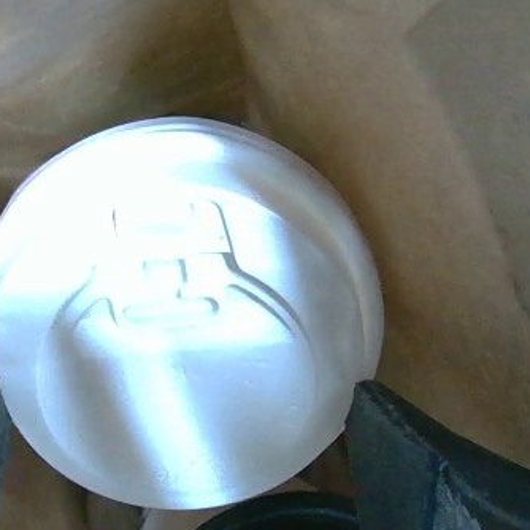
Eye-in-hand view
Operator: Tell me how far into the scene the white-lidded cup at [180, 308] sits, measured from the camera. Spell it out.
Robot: fourteen centimetres
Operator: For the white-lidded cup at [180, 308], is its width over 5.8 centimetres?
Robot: yes
